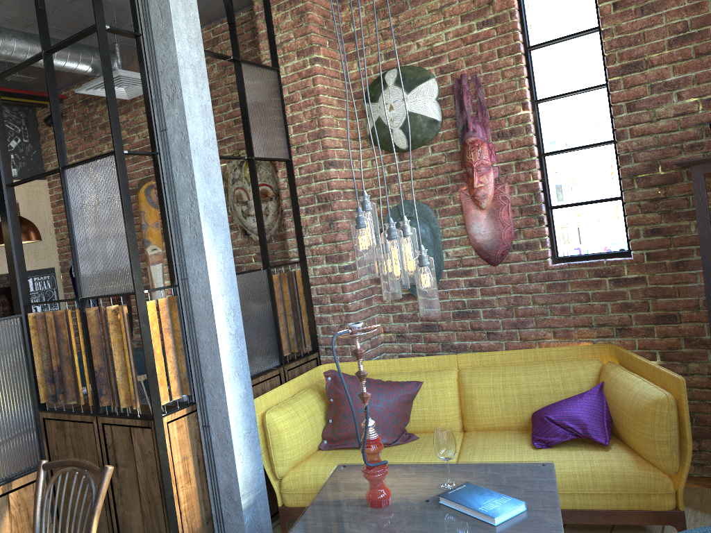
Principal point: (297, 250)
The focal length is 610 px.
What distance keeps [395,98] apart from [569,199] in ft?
3.88

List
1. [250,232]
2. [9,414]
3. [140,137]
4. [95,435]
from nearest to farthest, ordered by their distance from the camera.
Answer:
1. [9,414]
2. [95,435]
3. [250,232]
4. [140,137]

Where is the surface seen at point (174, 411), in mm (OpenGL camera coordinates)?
(-589, -776, -2943)

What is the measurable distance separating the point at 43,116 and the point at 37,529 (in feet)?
16.0

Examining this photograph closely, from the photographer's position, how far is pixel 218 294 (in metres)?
2.96

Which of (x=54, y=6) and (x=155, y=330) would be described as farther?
(x=54, y=6)

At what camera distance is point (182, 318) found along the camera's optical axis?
3.05m

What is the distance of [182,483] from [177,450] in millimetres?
162

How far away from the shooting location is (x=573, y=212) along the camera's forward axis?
350 cm

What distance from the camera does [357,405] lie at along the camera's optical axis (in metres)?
3.33

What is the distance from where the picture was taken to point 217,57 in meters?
3.54

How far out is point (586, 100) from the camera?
3407 mm

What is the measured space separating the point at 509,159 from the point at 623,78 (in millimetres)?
697

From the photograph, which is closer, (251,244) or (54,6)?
(54,6)

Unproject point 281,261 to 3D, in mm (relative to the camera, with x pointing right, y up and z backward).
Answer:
(-118, -84, -4557)

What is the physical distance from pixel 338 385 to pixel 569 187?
1730 millimetres

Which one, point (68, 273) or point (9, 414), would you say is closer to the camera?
point (9, 414)

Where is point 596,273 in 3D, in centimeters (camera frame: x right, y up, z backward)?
(163, -12, -334)

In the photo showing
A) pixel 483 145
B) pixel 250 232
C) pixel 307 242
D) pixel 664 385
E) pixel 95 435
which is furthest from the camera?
pixel 250 232

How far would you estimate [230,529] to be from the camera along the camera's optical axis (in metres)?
3.00

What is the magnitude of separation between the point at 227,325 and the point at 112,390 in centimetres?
66

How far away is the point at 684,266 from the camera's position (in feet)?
10.2

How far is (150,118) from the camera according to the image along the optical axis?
3.05m
